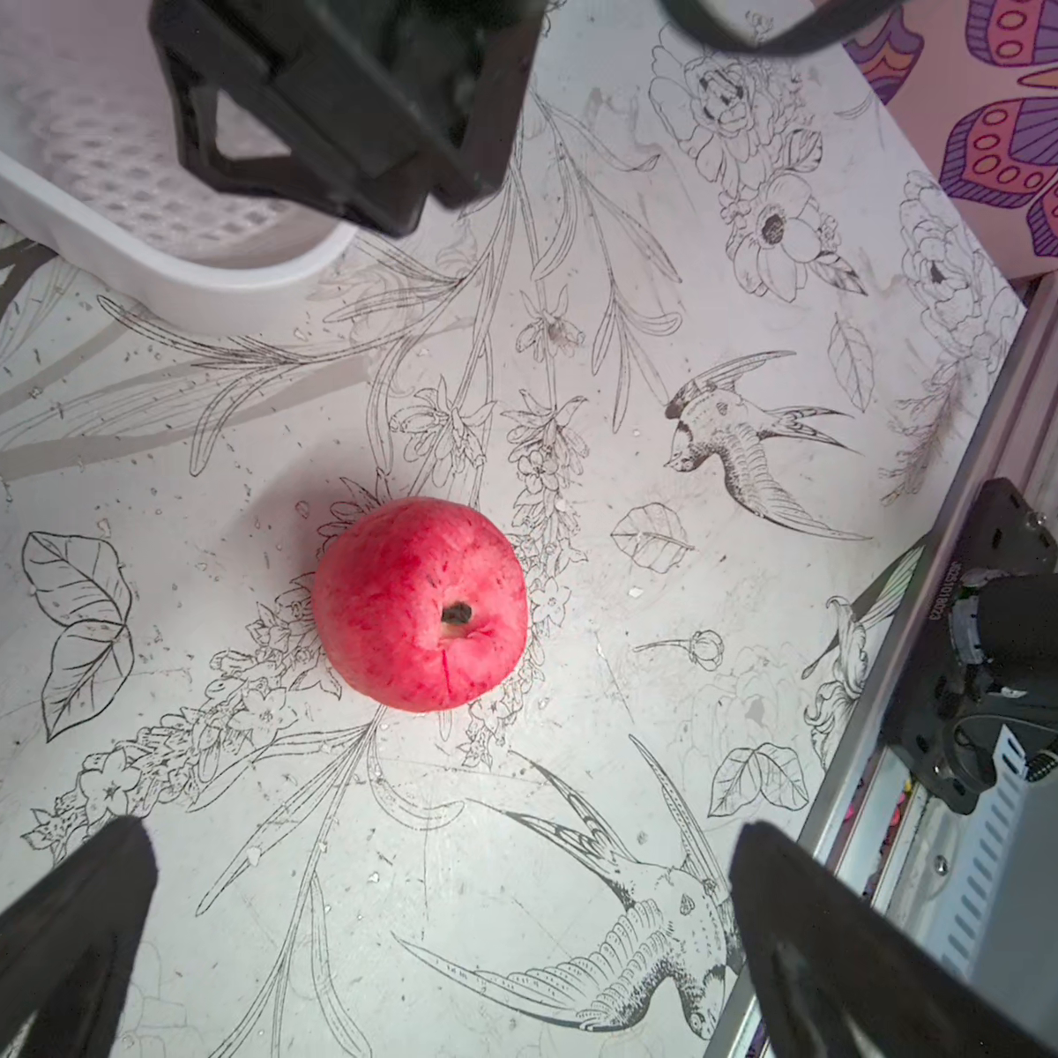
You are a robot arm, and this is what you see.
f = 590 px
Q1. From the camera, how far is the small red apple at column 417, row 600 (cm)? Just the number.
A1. 17.7

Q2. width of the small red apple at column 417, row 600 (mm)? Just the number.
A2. 69

